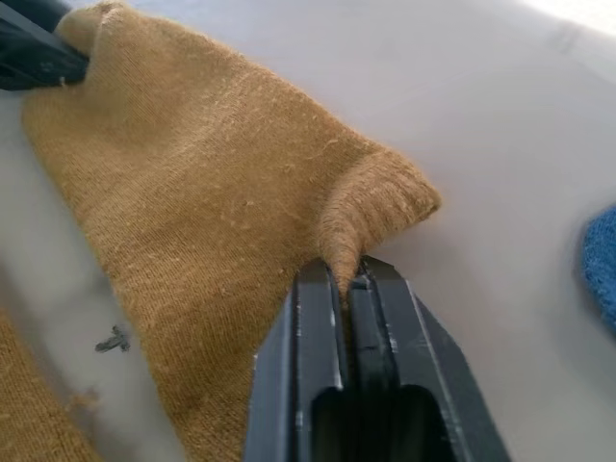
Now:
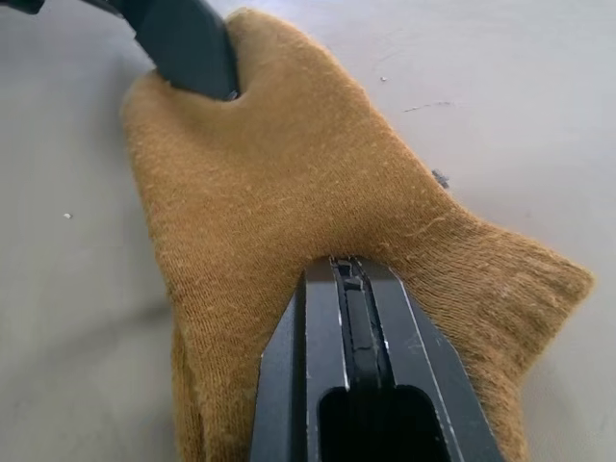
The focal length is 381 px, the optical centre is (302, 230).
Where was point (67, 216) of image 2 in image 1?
out of view
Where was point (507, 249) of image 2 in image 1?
moved
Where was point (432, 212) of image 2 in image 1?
moved
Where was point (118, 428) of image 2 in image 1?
out of view
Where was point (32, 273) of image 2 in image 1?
out of view
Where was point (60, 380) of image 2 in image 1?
out of view
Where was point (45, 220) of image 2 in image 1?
out of view
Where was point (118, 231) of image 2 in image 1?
out of view
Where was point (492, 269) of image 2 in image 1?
moved
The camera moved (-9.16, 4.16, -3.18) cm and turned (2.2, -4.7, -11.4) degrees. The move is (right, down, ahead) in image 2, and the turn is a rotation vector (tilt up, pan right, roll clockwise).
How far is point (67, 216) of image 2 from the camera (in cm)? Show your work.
Same point in image 1: out of view, so can't triangulate
Depth ~ 12.6 cm
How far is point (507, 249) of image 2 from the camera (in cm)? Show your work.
Same point in image 1: it moved, so can't triangulate
Depth ~ 9.1 cm
